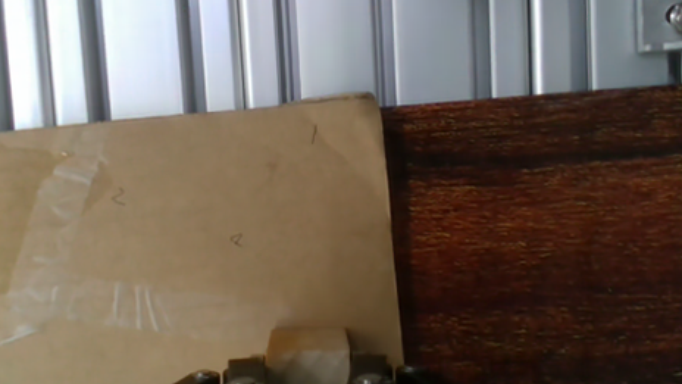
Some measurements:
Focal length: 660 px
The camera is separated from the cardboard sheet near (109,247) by 27 centimeters.
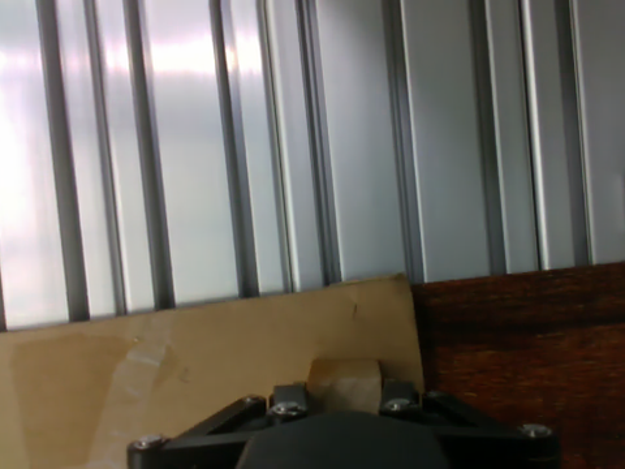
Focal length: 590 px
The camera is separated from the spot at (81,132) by 28 centimeters.
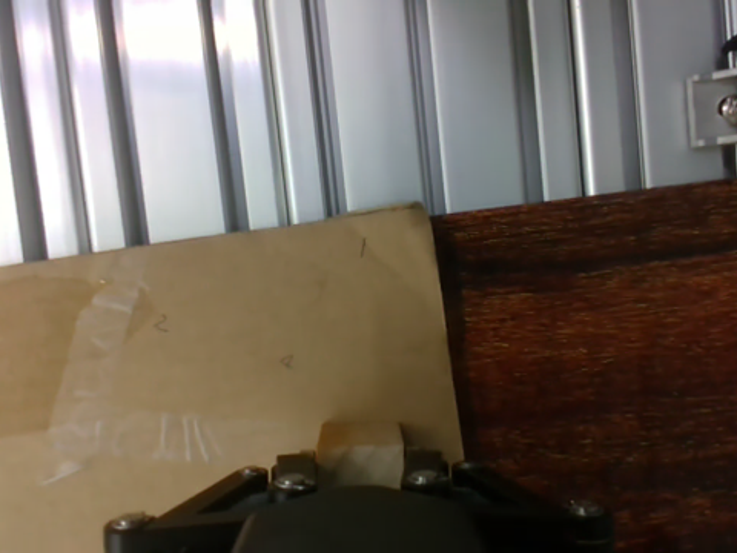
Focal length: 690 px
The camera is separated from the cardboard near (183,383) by 27 centimeters.
